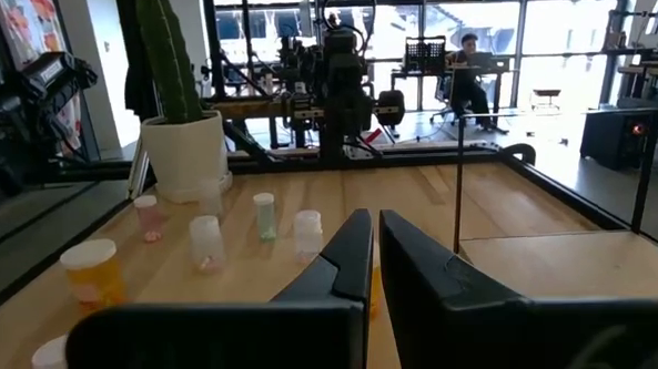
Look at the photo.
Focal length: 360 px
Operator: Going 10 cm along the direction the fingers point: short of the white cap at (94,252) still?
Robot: yes
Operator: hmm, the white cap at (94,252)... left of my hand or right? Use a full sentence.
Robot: To reach the white cap at (94,252), the hand has to go left.
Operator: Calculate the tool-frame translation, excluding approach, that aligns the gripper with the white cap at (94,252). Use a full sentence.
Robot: To center the white cap at (94,252) on the tool axis, the gripper moves 26.8 cm left and 14.8 cm down.
